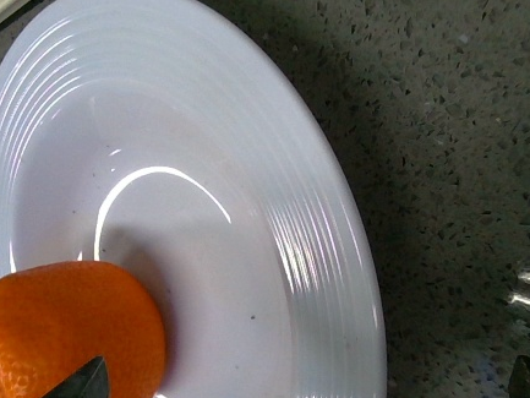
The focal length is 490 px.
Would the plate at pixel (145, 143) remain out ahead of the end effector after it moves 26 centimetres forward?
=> No.
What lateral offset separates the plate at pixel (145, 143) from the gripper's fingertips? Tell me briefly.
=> About 5.2 centimetres to the left.
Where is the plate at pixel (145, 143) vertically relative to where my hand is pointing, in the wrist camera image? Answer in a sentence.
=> I'd say 1.5 centimetres up.
